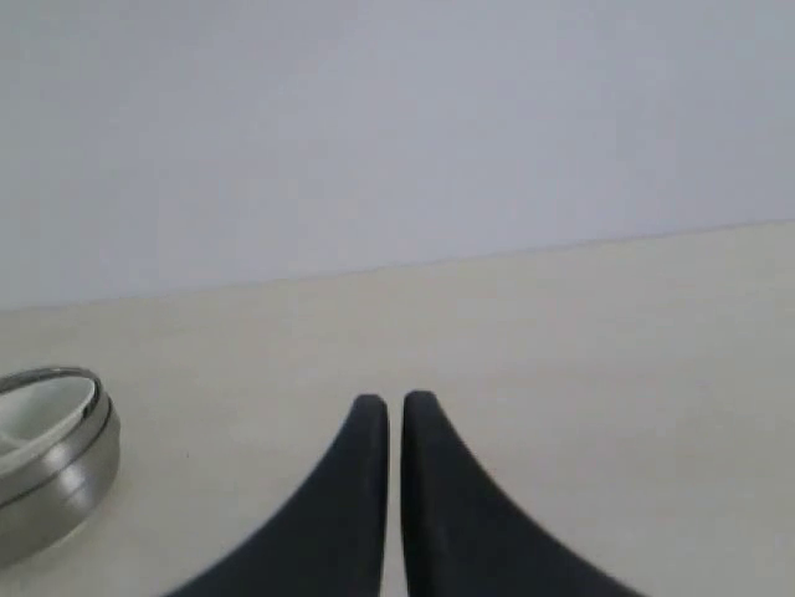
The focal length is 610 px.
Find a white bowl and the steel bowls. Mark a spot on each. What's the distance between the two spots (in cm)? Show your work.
White bowl: at (37, 404), depth ~ 44.2 cm
Steel bowls: at (68, 478), depth ~ 37.9 cm
Offset in the image plane ~ 6.4 cm
Depth offset = 44.2 - 37.9 = 6.3 cm
Distance = sqrt(offset in the image plane**2 + depth offset**2) = sqrt(6.4**2 + 6.3**2) = 9.0 cm
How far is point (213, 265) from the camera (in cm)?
73.5
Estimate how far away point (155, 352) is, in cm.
62.2
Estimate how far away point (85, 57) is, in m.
0.64
